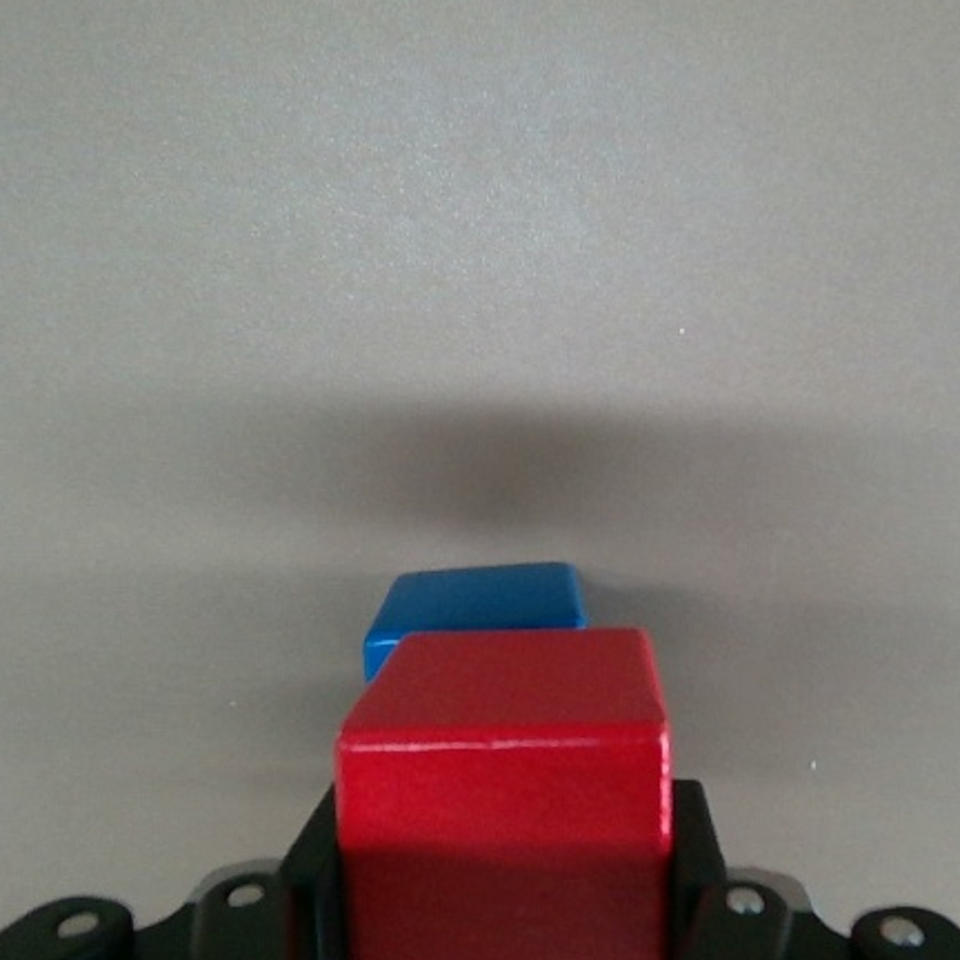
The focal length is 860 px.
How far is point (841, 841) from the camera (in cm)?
25.8
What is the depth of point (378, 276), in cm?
21.5
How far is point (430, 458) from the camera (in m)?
0.226
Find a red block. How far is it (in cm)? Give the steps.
Location: (503, 756)
Edges: (341, 828), (670, 824)
Apparent size = √((670 - 341)² + (828 - 824)²) = 329 px
Real size ≈ 4.8 cm
Depth = focal length · real size / apparent size = 860 · 4.8 / 329 = 12.5 cm
